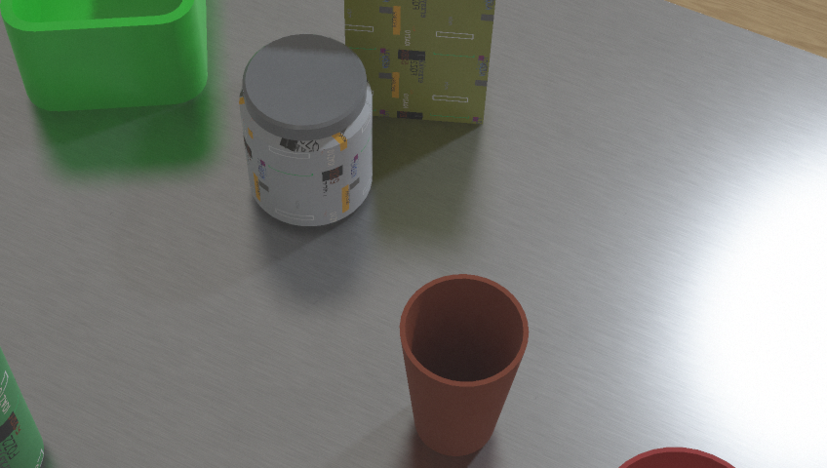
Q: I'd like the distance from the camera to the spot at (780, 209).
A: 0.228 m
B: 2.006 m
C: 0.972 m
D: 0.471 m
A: C
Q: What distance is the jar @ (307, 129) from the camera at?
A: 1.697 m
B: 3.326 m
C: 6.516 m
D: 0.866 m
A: D
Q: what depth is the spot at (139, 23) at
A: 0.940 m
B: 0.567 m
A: A
